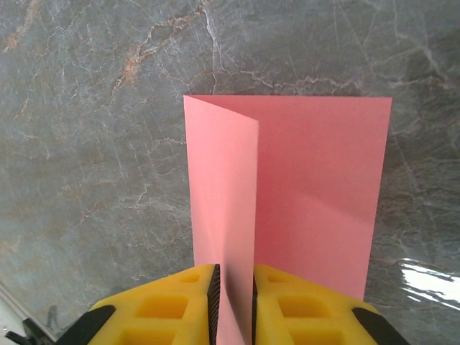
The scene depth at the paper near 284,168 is 11 cm.
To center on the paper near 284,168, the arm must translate right.
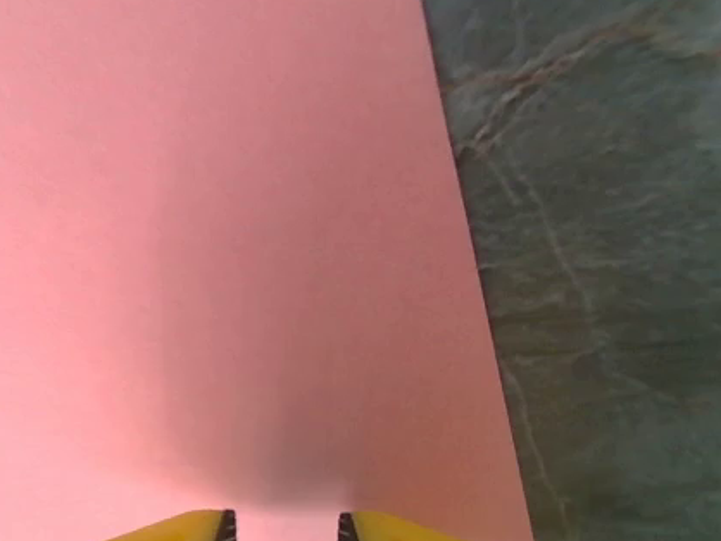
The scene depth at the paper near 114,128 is 9 cm.
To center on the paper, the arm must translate left.
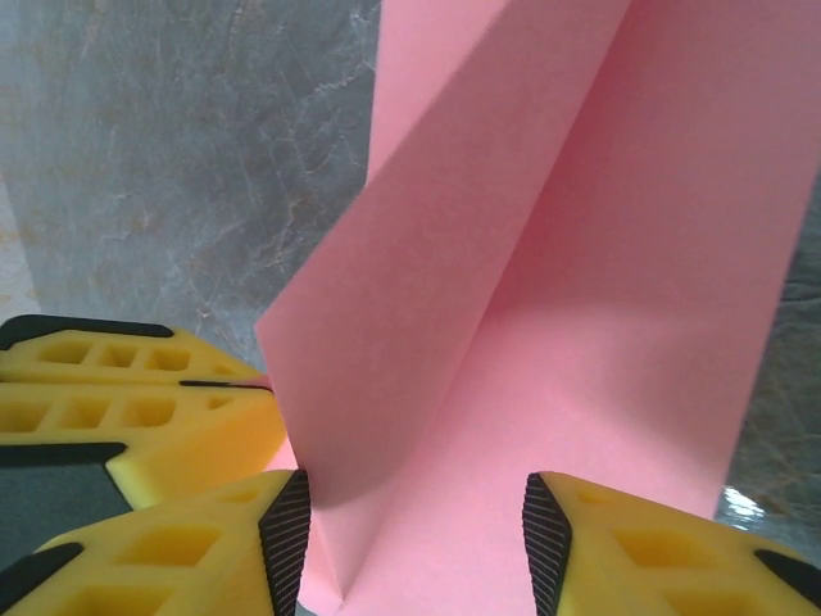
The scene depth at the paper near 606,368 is 10 cm.
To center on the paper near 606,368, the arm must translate right.
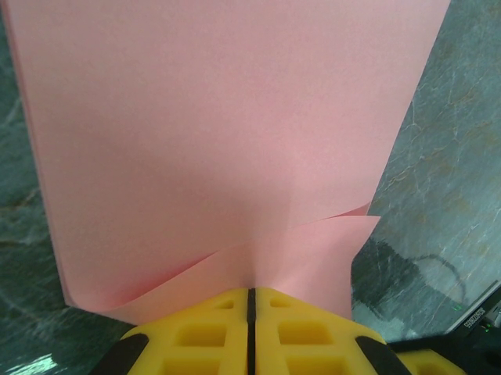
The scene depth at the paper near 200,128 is 6 cm.
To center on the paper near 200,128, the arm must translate left.
